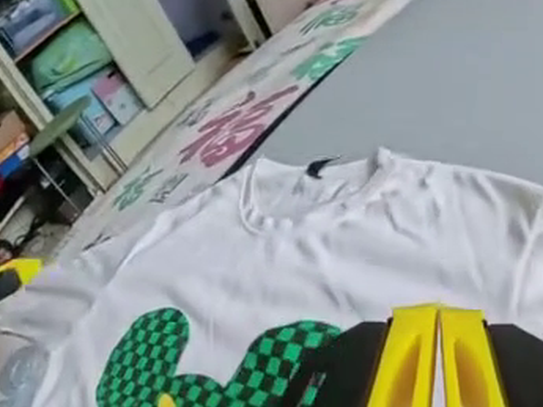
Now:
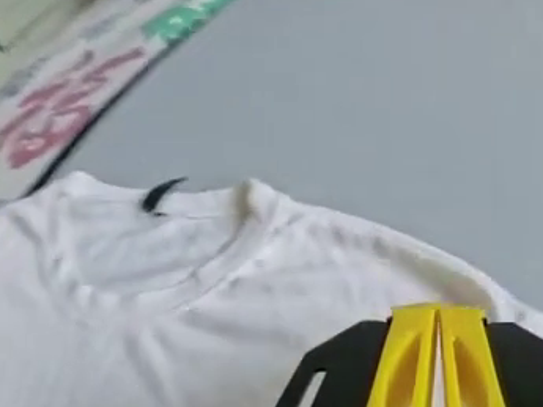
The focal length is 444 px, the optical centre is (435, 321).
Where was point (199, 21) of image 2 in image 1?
[334, 64]
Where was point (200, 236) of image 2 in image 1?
[347, 185]
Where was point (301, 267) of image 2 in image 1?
[417, 184]
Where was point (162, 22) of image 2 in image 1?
[308, 67]
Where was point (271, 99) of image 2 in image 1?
[393, 104]
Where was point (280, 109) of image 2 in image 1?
[400, 108]
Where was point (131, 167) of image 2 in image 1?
[301, 152]
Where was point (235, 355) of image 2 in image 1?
[375, 230]
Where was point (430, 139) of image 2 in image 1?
[500, 110]
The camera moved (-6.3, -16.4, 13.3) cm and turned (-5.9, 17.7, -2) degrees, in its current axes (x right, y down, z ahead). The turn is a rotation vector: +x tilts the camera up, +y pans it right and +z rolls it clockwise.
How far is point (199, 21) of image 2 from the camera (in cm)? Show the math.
Same point in image 1: (334, 64)
Lens distortion: too large to triangulate
Depth: about 52.0 cm
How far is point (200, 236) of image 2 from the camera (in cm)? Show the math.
Same point in image 1: (347, 185)
Lens distortion: too large to triangulate
Depth: about 31.1 cm
